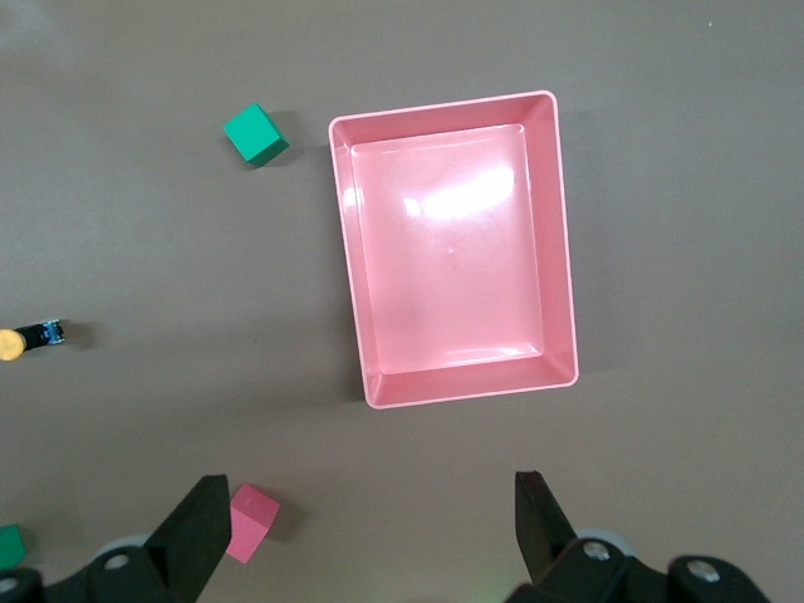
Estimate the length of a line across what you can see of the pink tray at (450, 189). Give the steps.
Actual size ≈ 32.8 cm
Edge pixels: (441, 105), (477, 395)
Size in pixels = √((477 - 441)² + (395 - 105)²) = 292 px
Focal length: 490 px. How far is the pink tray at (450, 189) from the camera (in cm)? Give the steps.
Distance from the camera = focal length · actual size / size in pixels = 490 · 32.8 / 292 = 55.0 cm
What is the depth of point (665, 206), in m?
0.609
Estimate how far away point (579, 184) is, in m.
0.606
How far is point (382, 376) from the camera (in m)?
0.641
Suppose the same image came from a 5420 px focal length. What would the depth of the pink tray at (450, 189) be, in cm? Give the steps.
Distance from the camera = focal length · actual size / size in pixels = 5420 · 32.8 / 292 = 608.8 cm
